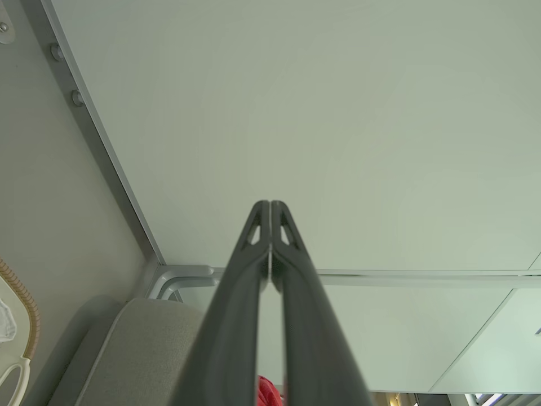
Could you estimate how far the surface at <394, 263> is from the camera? 0.818 metres
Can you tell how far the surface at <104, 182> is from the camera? 0.724 metres
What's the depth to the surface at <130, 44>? 0.488 metres
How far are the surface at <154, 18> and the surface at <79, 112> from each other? 0.323 metres
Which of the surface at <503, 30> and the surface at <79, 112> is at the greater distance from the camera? the surface at <79, 112>
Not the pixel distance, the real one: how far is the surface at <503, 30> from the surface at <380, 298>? 0.738 metres
